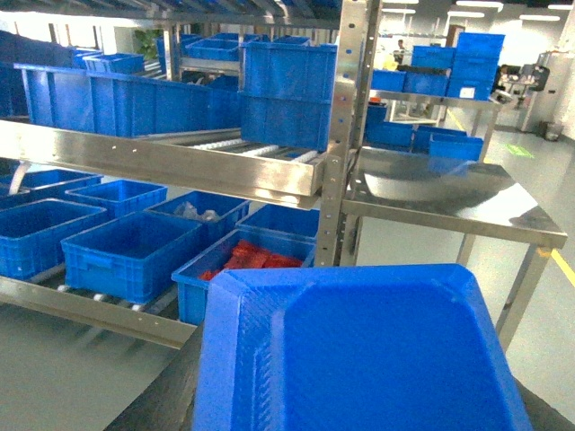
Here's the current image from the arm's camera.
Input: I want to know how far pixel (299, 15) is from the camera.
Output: 1.51 m
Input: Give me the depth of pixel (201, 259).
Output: 1.18 m
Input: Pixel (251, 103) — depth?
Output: 1.25 m
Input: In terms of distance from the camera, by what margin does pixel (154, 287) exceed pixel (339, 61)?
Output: 0.43 m
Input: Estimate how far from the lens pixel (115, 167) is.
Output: 0.90 m
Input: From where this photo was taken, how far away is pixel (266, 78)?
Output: 1.22 m
